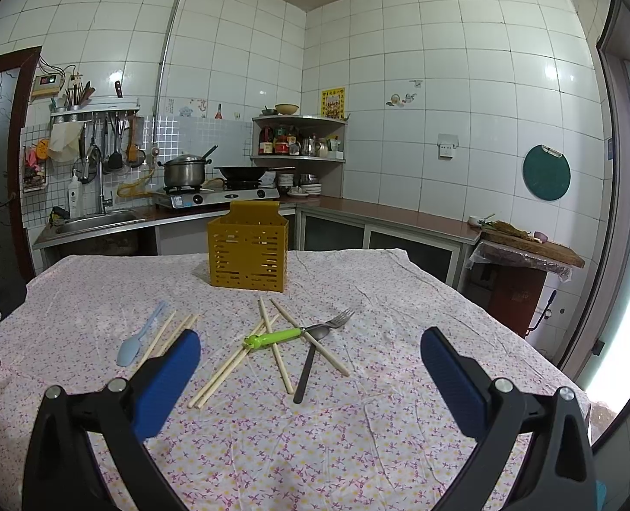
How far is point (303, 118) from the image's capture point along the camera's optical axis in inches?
72.11

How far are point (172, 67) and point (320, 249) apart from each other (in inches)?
64.36

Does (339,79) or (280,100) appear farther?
(280,100)

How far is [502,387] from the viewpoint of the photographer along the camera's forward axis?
2.33 inches

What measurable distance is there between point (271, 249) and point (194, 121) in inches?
62.39

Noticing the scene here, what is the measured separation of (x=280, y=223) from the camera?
552 millimetres

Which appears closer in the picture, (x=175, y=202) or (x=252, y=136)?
(x=175, y=202)

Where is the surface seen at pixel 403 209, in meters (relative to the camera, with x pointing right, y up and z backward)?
(0.639, 0.329, -1.817)

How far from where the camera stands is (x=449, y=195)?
1.576 metres

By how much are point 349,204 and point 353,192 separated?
0.949ft

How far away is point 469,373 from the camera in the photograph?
71 mm

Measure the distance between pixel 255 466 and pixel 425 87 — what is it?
6.717 feet

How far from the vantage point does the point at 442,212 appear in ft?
5.369

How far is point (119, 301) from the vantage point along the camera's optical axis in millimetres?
397

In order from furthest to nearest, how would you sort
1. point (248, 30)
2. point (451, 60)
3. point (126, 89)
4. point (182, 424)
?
point (248, 30), point (451, 60), point (126, 89), point (182, 424)

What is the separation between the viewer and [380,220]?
52.45 inches

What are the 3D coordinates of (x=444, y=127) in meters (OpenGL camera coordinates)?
(0.871, 0.848, -1.471)

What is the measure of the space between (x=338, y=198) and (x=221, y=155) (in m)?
0.988

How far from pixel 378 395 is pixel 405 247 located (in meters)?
1.114

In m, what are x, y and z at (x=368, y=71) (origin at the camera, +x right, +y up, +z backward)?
(0.436, 1.451, -1.703)

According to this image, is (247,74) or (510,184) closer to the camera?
(510,184)

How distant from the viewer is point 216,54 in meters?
1.457

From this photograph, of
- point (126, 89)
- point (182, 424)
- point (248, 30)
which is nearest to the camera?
point (182, 424)
